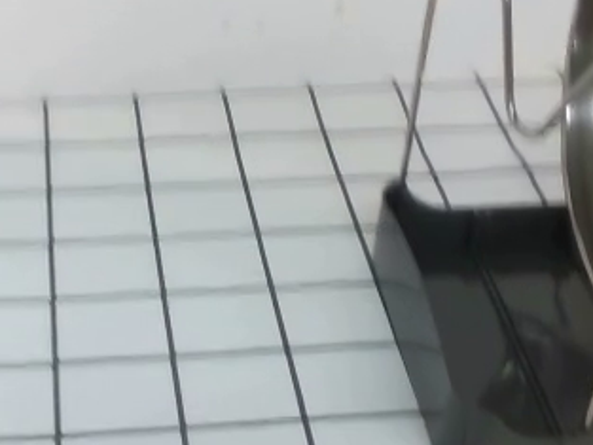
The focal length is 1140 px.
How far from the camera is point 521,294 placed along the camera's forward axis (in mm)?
514

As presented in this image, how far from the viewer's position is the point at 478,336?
1.611 feet

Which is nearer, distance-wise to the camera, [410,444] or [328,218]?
[410,444]

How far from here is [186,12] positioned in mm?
603

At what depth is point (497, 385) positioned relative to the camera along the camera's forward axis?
1.535 ft

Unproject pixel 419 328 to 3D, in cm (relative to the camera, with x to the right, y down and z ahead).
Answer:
(4.8, 4.2, 45.1)

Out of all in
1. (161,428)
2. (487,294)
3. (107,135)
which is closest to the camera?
(161,428)

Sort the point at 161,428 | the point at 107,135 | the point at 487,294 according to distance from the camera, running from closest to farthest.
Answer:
the point at 161,428
the point at 487,294
the point at 107,135

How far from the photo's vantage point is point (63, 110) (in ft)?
1.989

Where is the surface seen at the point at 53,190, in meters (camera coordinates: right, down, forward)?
(-0.117, -0.016, 0.551)

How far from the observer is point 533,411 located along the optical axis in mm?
457

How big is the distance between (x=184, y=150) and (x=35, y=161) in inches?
2.98

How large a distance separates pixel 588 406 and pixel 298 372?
0.377 feet

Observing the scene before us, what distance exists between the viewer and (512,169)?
59.1 cm

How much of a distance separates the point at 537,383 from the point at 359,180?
150 millimetres

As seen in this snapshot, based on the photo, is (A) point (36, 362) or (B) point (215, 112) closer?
(A) point (36, 362)

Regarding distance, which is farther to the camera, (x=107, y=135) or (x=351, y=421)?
(x=107, y=135)

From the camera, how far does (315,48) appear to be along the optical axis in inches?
24.80

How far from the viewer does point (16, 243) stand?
1.698 ft

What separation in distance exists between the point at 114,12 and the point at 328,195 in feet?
0.489

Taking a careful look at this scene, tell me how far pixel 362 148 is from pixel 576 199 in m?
0.131

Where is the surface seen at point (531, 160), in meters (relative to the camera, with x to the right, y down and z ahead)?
(0.118, -0.031, 0.599)

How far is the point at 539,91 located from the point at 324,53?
0.394 ft
